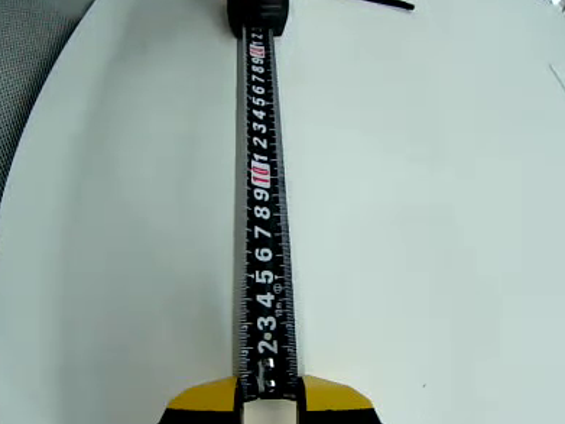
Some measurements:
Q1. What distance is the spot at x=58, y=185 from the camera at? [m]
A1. 0.150 m.

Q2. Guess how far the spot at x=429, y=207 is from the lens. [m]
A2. 0.155 m.

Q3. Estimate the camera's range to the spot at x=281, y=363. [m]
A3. 0.112 m.

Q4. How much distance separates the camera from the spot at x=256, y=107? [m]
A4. 0.166 m.

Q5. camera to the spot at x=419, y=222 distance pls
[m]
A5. 0.152 m.

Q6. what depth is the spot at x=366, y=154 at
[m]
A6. 0.166 m.

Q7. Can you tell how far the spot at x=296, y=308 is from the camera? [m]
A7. 0.132 m.

